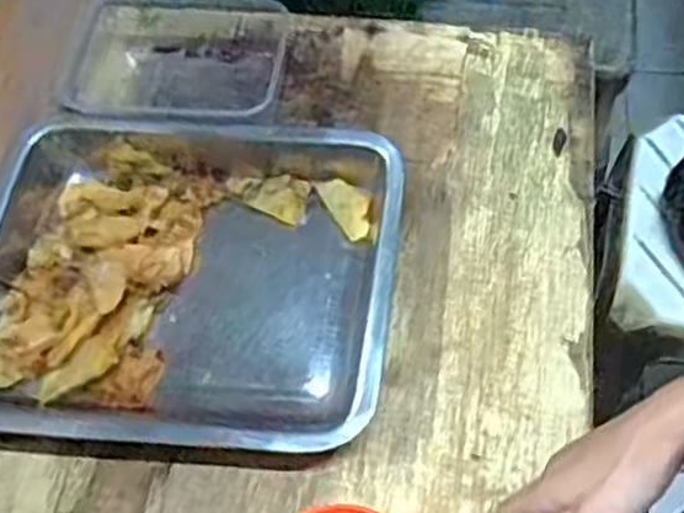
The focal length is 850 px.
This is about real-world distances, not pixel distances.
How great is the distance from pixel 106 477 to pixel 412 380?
0.698 feet

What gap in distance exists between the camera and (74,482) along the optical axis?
0.608 metres

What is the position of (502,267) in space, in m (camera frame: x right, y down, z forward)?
(0.121, 0.009, 0.633)

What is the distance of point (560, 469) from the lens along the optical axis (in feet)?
1.511

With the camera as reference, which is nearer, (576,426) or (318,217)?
(576,426)

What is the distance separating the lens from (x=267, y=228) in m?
0.668

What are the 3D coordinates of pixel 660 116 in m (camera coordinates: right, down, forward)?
(0.612, -0.270, 1.564)

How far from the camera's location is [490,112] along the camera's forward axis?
0.695 metres

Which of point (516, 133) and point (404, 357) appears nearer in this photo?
point (404, 357)

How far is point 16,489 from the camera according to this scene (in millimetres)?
610

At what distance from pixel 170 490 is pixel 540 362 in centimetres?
26.4

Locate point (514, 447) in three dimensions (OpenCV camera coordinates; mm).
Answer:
(118, 129, 575)

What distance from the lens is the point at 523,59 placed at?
70.7 cm

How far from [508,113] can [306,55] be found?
183mm

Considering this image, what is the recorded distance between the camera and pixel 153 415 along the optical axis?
0.613 m

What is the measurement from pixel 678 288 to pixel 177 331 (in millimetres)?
543

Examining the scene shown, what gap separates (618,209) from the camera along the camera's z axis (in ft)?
3.074

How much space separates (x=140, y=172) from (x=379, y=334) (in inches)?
9.30

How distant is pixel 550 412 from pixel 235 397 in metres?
0.220

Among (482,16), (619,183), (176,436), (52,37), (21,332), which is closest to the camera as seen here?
(176,436)

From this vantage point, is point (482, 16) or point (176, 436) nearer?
point (176, 436)

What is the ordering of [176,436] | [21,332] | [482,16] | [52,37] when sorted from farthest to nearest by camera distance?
1. [482,16]
2. [52,37]
3. [21,332]
4. [176,436]

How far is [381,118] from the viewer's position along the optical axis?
27.68 inches
